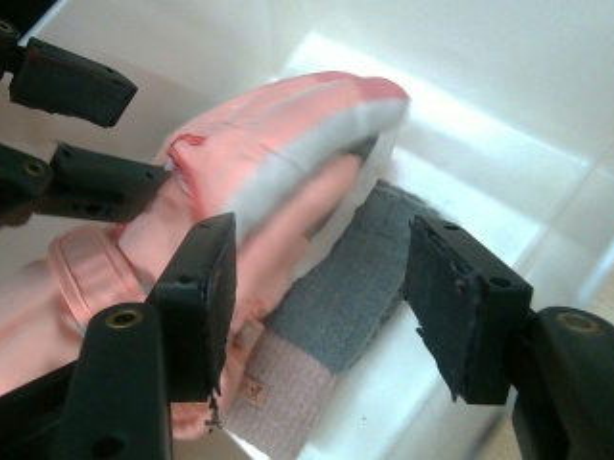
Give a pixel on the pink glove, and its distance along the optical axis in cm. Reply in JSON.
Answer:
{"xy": [259, 173], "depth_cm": 15.0}

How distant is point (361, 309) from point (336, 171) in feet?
0.232

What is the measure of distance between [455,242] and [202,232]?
0.056 metres

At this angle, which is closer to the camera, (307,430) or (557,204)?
(307,430)

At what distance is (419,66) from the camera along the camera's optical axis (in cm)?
25.8

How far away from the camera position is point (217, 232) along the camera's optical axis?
0.092 meters

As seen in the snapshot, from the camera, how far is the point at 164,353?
2.39 inches

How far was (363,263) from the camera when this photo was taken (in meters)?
0.211

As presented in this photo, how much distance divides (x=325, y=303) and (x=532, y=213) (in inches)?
4.97

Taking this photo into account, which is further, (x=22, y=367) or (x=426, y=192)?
(x=426, y=192)

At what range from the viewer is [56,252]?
155mm

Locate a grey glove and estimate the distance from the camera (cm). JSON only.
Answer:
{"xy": [346, 288], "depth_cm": 20.8}

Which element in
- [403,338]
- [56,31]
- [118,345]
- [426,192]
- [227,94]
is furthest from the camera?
[227,94]

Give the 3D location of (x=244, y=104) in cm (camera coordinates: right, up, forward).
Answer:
(-2.8, 5.7, 18.7)

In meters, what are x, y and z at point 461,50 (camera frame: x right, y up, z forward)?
(0.083, 0.096, 0.228)

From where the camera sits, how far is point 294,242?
17.5 cm

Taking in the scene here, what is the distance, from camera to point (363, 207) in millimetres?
219

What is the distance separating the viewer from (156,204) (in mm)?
158

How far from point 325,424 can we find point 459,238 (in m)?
0.163
